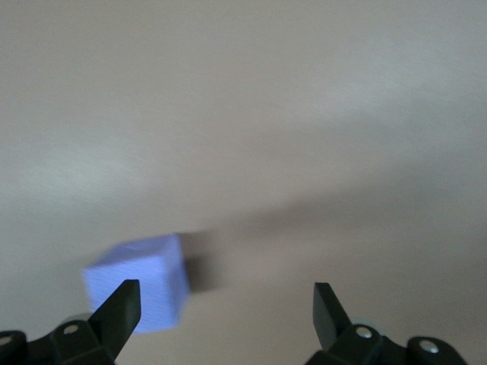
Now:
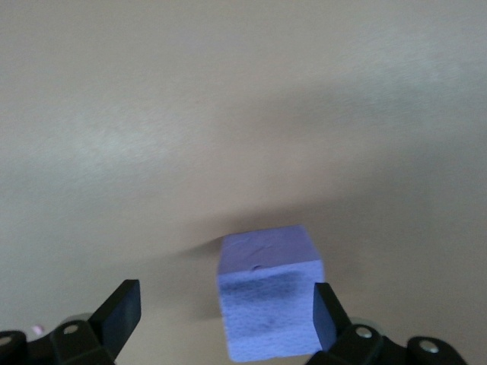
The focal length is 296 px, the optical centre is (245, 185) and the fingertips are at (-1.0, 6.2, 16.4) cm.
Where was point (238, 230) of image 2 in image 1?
[126, 239]
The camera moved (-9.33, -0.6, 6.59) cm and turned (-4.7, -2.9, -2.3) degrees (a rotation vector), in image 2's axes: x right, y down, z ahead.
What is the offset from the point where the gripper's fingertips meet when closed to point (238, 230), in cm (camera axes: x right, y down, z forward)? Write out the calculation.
In image 1: (126, 239)
Lens distortion: small
Without the rotation = (126, 239) rotated by (4.7, 2.9, 2.3) degrees = (143, 209)
Parallax in x = 143 - 238 = -95 px
Pixels from centre = 143 - 245 = -102 px
Depth = (focal length × move right - pixels from centre × move ahead) / parallax = (296 × (-9.33) - (-102) × 6.59) / (-95) = (-2761.68 - (-672.18)) / (-95) = -2089.5 / (-95) = 22.0 cm
Right of the camera = (x - centre x) × depth / focal length = (238 - 245) × 22.0 / 296 = -0.5 cm
Down from the camera = (y - centre y) × depth / focal length = (230 - 185) × 22.0 / 296 = 3.3 cm
From the fingertips = (right, down, depth) - fingertips = (-0.5, 3.3, 22.0) - (-1.0, 6.2, 16.4) = (0.5, -2.9, 5.6) cm
Is that point where the fingertips would close? no
